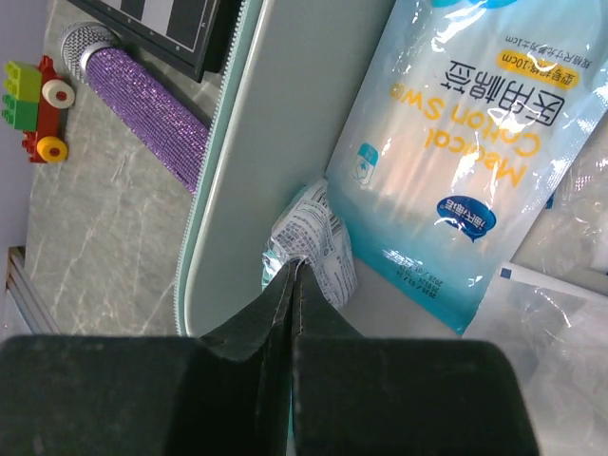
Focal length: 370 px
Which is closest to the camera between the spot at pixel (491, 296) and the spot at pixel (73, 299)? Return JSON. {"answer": "spot at pixel (491, 296)"}
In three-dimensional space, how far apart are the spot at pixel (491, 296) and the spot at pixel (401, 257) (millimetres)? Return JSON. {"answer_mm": 44}
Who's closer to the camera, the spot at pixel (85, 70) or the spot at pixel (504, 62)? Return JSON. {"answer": "spot at pixel (504, 62)"}
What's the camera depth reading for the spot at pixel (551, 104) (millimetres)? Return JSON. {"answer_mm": 128}
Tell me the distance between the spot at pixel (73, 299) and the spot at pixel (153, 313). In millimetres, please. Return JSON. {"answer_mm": 187}
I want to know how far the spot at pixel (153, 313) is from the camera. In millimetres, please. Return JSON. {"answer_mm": 338}
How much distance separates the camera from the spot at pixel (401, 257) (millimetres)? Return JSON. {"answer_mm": 172}
